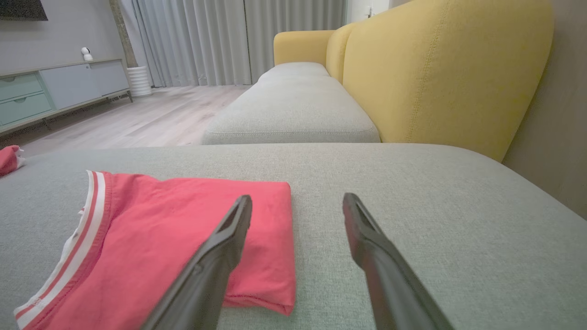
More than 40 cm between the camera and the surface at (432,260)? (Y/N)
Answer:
N
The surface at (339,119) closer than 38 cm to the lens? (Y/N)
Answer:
N
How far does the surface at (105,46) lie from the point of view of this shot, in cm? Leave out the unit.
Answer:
272.2
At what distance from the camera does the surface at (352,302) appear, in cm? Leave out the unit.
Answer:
18.3
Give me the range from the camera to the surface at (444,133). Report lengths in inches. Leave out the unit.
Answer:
22.6
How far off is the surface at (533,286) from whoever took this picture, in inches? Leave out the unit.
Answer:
7.4
